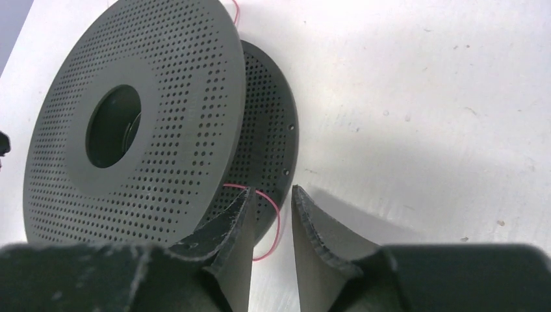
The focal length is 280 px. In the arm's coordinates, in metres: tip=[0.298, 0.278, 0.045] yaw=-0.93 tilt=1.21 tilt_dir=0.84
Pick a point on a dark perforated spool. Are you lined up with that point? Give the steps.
Dark perforated spool: pixel (162, 110)
Where the gripper would land if lowered straight down: (270, 187)
Error right in the picture ≈ -0.047 m
Error up in the picture ≈ 0.041 m
Picture right, in the arm's axes = (cos(yaw), sin(yaw)) = (cos(-0.93), sin(-0.93)) = (0.598, -0.802)
Picture up, in the arm's axes = (-sin(yaw), cos(yaw)) = (0.802, 0.598)
Move = error right · picture right + error up · picture up = -0.047 · (0.598, -0.802) + 0.041 · (0.802, 0.598) = (0.005, 0.062) m
New position = tip + move = (0.298, 0.278) + (0.005, 0.062) = (0.303, 0.340) m
Distance to move = √(0.005² + 0.062²) = 0.062 m
Lined up (within 0.02 m)? 0.062 ≥ 0.02, so no
